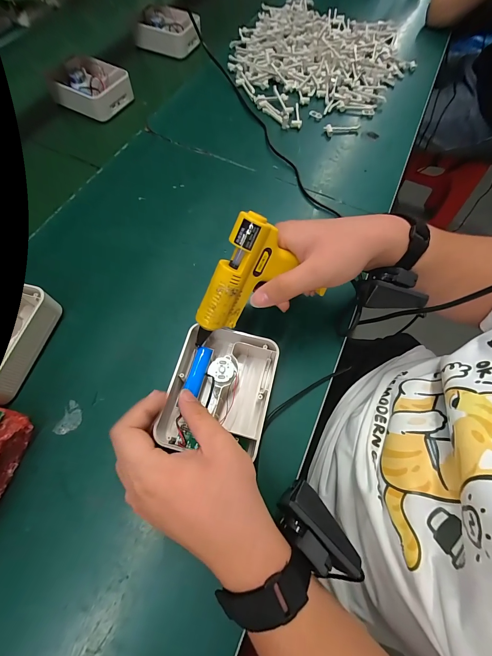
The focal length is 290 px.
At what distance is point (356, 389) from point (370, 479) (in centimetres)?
13.7

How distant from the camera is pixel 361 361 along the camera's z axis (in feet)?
1.515

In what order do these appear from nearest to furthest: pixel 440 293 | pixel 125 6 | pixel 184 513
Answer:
pixel 184 513, pixel 440 293, pixel 125 6

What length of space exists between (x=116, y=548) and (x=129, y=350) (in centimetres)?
19.2

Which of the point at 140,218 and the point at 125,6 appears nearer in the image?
the point at 140,218

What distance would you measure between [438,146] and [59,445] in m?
1.209

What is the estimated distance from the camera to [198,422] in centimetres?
25.0

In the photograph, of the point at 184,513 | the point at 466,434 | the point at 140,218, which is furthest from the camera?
the point at 140,218

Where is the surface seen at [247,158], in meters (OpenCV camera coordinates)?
(0.003, -0.284, 0.479)

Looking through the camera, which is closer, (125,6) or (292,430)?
(292,430)

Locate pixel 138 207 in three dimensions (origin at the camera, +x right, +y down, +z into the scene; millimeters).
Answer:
(-159, -178, 424)

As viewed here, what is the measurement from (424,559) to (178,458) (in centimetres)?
24.1

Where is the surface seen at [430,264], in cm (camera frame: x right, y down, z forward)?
(19.8, -6.8, 30.7)

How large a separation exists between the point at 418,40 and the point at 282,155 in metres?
0.529

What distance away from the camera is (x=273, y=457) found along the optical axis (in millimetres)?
301

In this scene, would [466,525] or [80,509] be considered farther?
[80,509]

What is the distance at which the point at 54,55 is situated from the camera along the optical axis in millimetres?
695

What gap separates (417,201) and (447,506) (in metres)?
1.570

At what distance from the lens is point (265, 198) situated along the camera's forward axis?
0.452 meters

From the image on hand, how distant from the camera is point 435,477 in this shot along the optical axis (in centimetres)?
28.3

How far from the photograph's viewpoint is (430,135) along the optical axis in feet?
2.825

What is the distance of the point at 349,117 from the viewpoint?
1.776ft

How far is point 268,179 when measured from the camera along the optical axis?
46.3 centimetres
